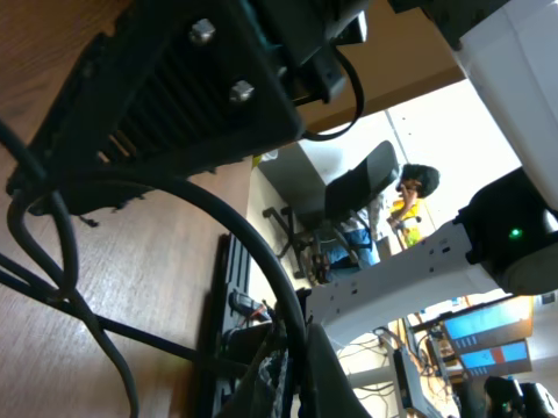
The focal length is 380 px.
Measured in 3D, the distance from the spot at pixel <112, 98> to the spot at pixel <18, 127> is 13.0 inches.
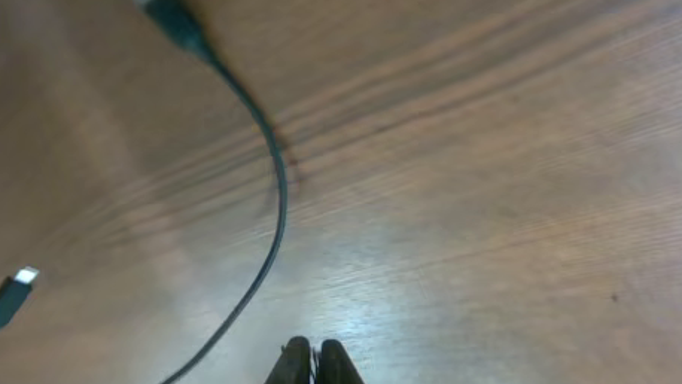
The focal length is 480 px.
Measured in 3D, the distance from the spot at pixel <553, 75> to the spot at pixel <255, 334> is 9.9 inches.
